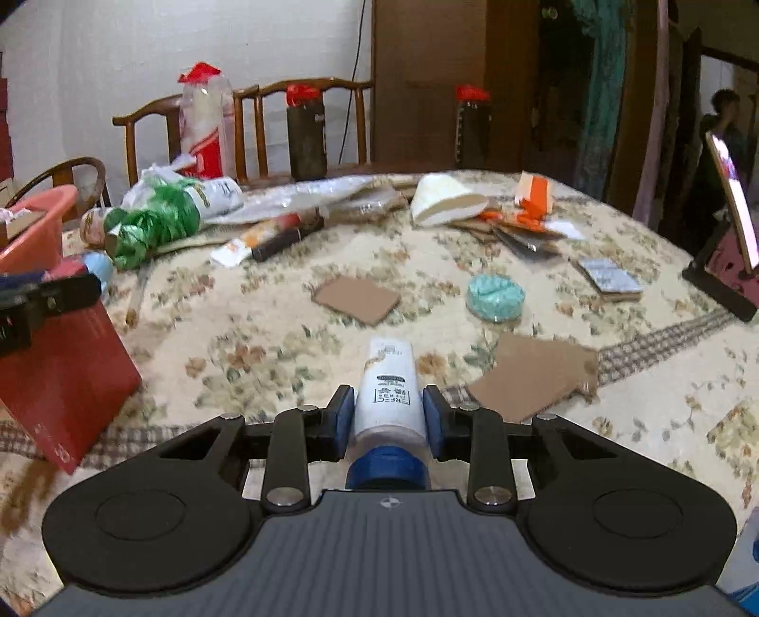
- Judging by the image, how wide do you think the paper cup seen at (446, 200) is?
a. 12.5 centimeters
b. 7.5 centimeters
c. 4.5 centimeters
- b
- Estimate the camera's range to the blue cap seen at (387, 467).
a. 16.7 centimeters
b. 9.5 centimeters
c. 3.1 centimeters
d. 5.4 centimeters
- b
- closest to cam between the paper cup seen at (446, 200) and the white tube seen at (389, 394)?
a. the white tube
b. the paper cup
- a
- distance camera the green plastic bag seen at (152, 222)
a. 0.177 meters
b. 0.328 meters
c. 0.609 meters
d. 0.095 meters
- b
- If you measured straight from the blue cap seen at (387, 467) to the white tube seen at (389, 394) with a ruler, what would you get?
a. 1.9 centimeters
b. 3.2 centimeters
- b
